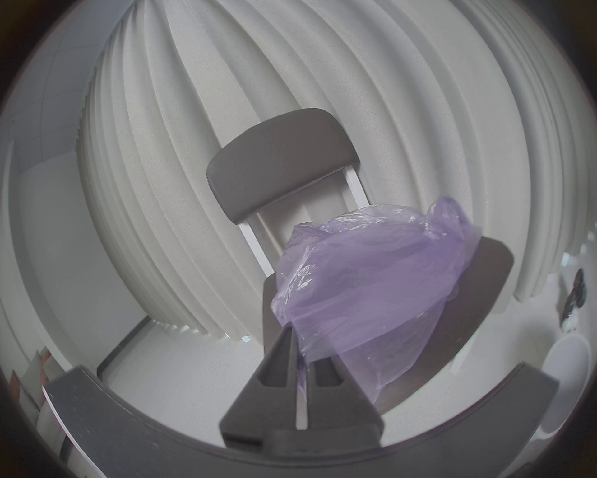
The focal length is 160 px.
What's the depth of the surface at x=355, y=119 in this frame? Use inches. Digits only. 12.7
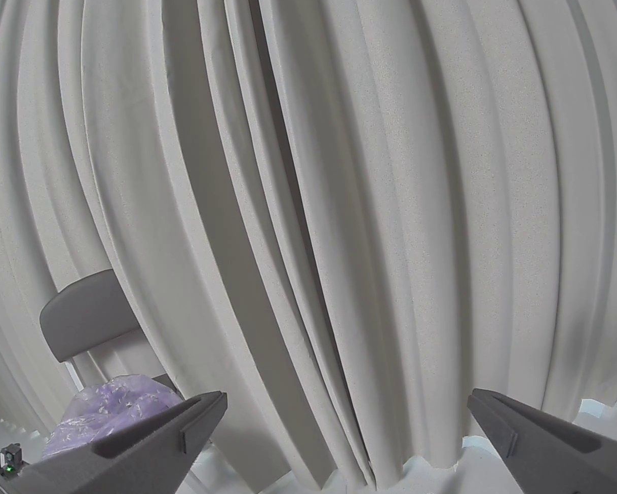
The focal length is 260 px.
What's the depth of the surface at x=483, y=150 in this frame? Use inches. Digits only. 15.7
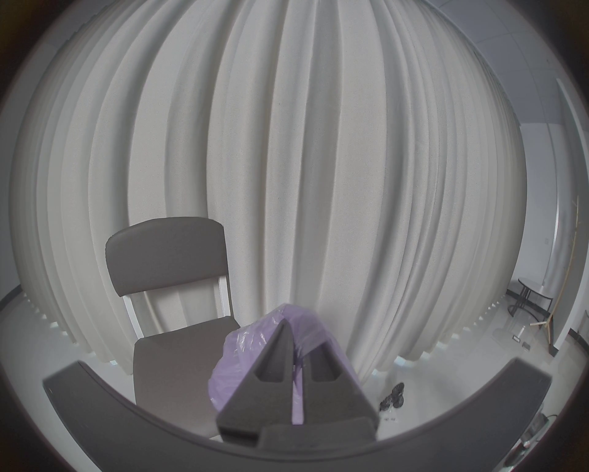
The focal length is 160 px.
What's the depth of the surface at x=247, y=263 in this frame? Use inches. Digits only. 18.1
